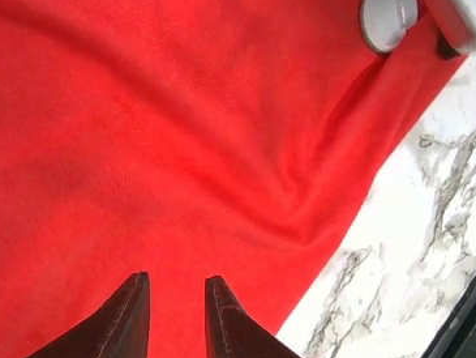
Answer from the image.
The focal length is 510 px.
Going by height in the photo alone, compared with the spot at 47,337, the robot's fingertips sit higher.
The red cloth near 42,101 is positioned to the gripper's left.
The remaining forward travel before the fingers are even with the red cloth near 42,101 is 0.076 metres.
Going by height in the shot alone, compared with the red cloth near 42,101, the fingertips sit lower.
